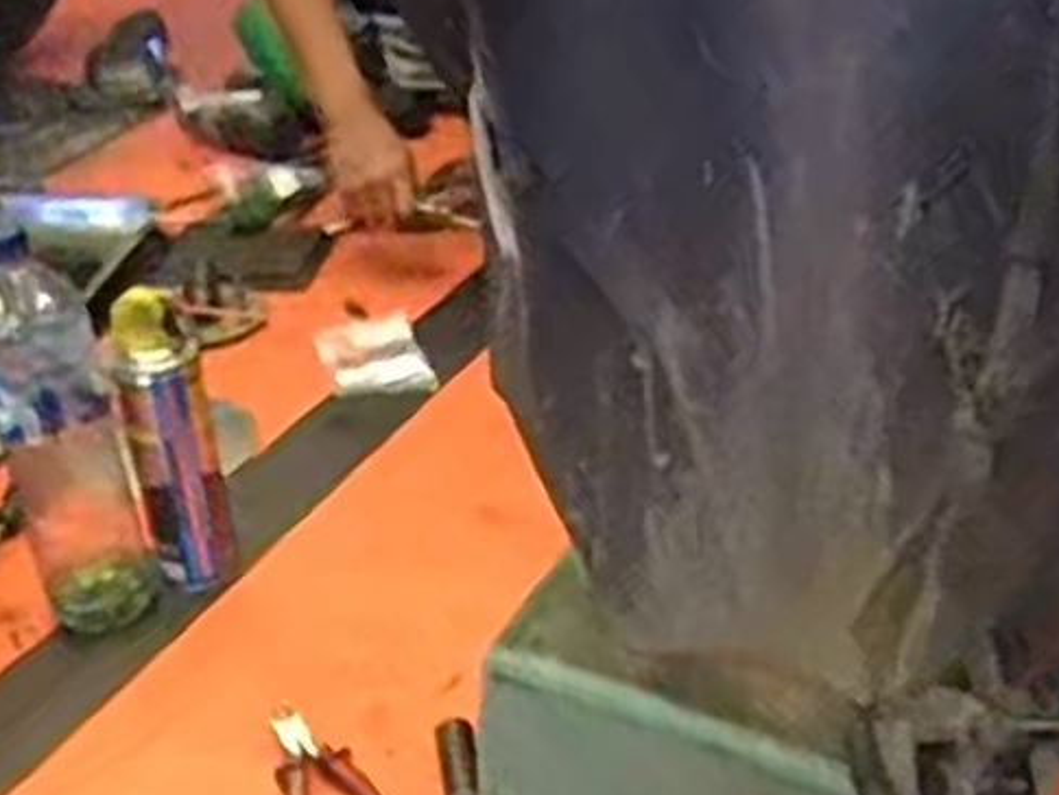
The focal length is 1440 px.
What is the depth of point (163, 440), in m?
1.082
